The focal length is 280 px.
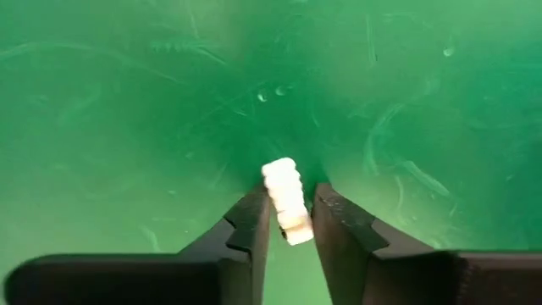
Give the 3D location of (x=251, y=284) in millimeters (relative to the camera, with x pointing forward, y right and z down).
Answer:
(65, -4, 31)

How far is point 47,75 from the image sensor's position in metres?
0.084

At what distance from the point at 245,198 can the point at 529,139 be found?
0.328 feet

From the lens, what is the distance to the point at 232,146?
3.66 inches

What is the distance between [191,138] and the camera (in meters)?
0.092

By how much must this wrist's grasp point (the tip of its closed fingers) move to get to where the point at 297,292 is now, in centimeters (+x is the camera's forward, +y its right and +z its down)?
(0.5, 0.1, 4.0)

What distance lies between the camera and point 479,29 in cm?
8.3

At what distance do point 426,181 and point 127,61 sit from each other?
0.107 m

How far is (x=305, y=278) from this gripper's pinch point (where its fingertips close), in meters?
0.033

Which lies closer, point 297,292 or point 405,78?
point 405,78

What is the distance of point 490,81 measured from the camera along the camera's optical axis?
0.088 metres

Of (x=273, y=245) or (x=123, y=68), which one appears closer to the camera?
(x=123, y=68)

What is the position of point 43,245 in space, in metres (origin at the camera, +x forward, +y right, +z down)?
(0.103, -0.085, 0.035)

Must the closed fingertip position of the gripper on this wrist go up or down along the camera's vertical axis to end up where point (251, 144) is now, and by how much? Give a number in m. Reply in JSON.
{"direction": "up", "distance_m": 0.021}

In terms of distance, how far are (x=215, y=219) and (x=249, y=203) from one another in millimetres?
23

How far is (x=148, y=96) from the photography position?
0.086m

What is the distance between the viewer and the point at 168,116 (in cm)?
8.9

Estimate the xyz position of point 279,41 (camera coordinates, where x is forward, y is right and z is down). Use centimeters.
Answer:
(8.2, 0.3, -3.2)

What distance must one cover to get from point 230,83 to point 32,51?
5.9 cm

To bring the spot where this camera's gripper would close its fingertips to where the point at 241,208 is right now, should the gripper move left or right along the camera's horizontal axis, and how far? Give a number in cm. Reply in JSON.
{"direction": "left", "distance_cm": 1.9}

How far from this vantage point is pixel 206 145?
0.304 ft

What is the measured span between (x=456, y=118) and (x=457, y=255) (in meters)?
0.071

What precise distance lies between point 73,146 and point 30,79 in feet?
0.075

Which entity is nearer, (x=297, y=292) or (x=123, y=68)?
(x=123, y=68)

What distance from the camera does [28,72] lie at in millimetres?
83
